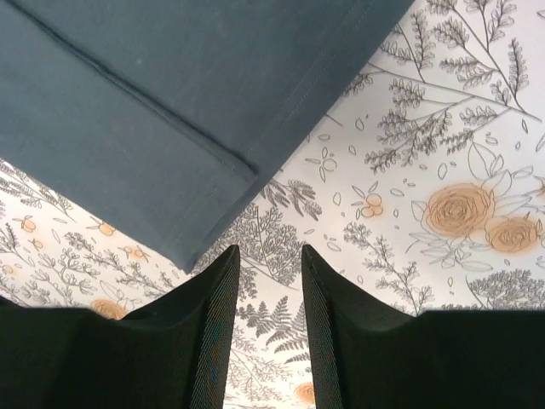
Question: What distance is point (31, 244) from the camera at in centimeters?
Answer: 27.6 cm

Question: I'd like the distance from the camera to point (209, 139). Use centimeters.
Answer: 20.3 cm

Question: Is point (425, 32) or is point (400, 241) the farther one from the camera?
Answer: Point (400, 241)

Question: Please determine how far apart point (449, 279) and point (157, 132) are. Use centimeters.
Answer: 22.1 cm

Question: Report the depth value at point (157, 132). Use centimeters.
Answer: 20.5 cm

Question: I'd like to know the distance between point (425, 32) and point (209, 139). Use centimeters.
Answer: 12.7 cm

